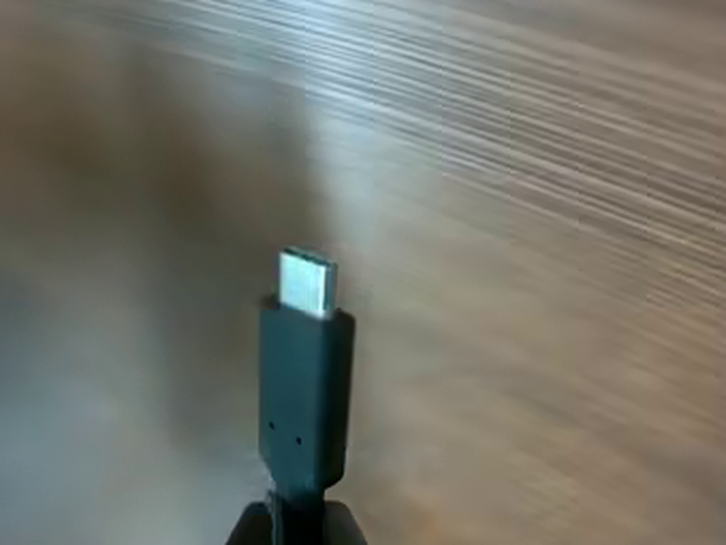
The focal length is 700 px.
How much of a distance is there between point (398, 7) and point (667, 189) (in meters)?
0.082

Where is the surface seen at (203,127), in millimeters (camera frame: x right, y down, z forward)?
(-49, -45, 210)

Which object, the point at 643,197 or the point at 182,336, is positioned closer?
the point at 643,197

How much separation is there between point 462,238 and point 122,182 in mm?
113

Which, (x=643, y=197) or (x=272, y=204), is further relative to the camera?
(x=272, y=204)

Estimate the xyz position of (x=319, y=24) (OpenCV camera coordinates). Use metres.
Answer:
(-0.013, -0.070, 0.195)

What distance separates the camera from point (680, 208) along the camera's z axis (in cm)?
16.4

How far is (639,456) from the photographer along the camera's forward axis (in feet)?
0.554

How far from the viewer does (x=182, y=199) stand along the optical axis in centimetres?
21.3

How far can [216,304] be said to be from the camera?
0.210m

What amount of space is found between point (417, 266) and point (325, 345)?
10.0 cm

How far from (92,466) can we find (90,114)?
0.395 ft

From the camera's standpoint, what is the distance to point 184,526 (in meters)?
0.217

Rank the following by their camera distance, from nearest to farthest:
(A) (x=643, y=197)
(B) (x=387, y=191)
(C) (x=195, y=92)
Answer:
(A) (x=643, y=197), (B) (x=387, y=191), (C) (x=195, y=92)

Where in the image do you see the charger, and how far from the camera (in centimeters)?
(306, 392), 9.1 centimeters

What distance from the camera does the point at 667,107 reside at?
165mm

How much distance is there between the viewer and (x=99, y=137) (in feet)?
0.737

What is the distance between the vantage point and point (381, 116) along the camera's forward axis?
18.9cm
